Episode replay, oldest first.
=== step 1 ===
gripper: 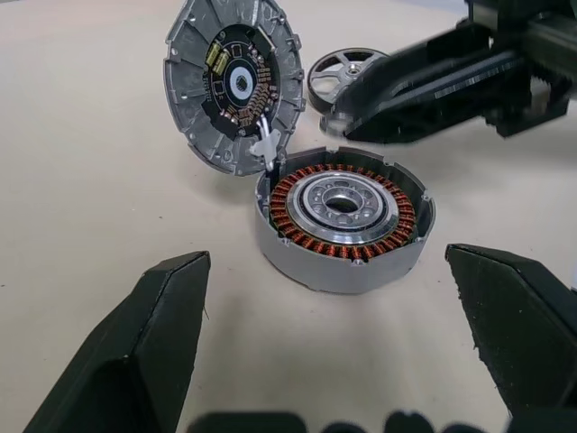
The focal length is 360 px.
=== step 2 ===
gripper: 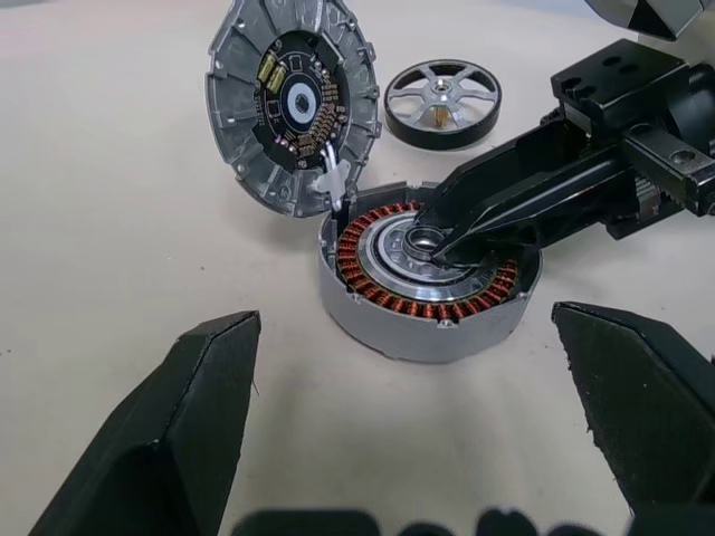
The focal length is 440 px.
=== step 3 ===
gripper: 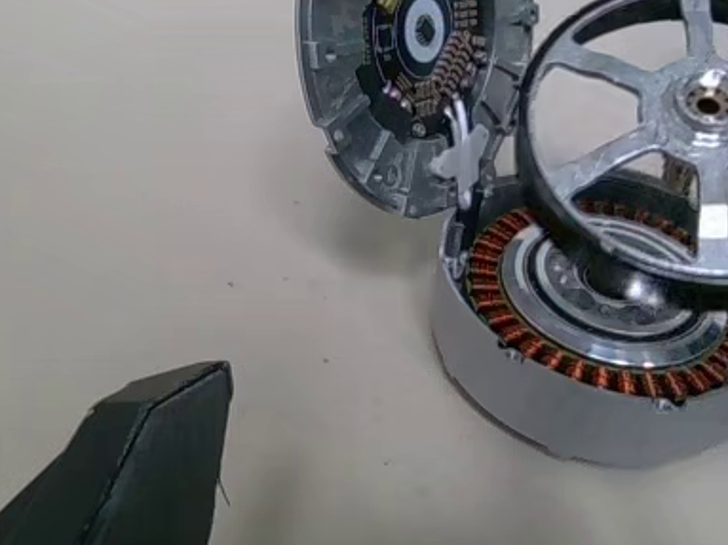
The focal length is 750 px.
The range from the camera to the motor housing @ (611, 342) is 16.2 centimetres.
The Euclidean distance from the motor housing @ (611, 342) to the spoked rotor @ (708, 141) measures 5.0 centimetres.
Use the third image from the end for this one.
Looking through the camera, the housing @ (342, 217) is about 16.7 centimetres away.
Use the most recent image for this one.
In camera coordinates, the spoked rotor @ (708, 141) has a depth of 16.5 centimetres.
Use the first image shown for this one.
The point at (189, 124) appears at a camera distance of 14.3 centimetres.
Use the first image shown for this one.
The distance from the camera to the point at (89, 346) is 6.2 centimetres.
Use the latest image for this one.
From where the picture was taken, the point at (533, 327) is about 16.5 centimetres away.
